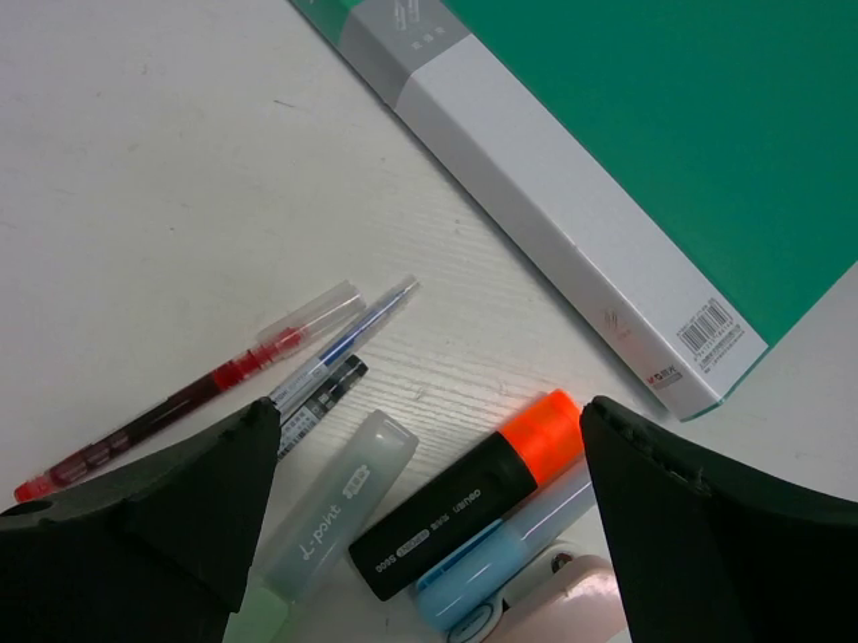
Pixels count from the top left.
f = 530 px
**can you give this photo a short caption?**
stationery on a white tabletop

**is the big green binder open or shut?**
it's shut

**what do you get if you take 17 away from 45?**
28

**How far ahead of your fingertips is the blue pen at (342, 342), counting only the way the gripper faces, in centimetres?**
5.5

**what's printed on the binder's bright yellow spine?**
the spine isn't yellow, it's white and grey, with a barcode near one end.

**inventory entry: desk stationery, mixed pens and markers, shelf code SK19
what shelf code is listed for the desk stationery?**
sk19

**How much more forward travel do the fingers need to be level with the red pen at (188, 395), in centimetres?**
3.1

